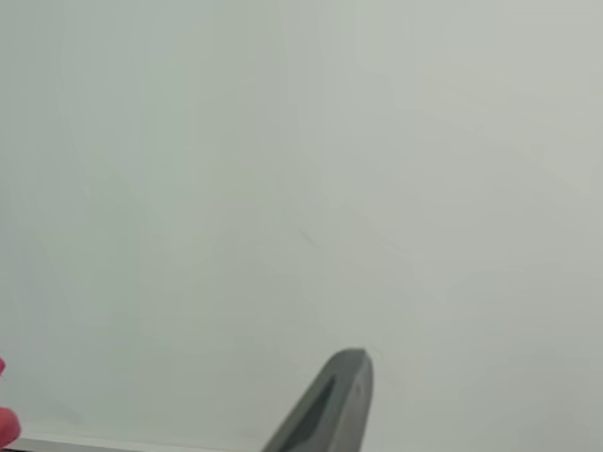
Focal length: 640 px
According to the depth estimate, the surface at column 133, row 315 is 81 cm from the camera.
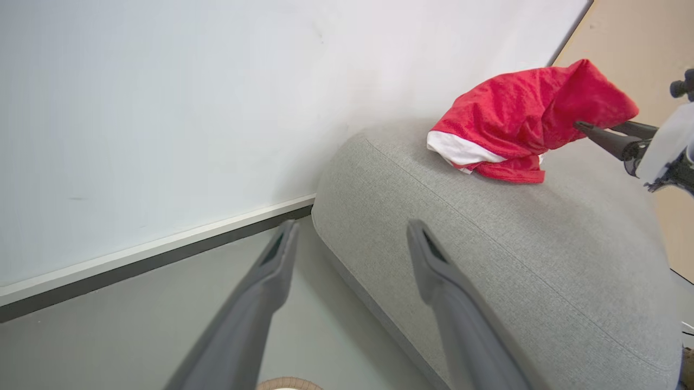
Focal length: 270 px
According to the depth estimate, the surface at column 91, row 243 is 39 cm from the camera.
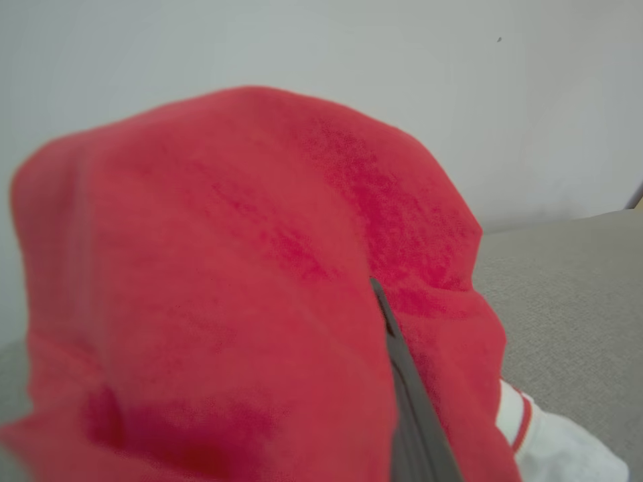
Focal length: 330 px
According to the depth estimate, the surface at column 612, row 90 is 47 cm from the camera.
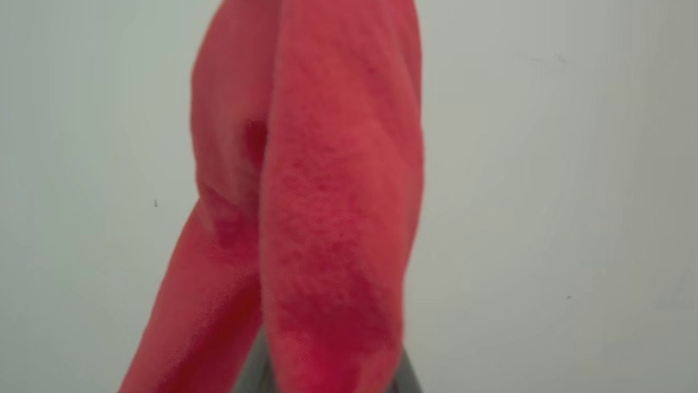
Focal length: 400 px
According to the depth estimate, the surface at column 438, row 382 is 49 cm from the camera.
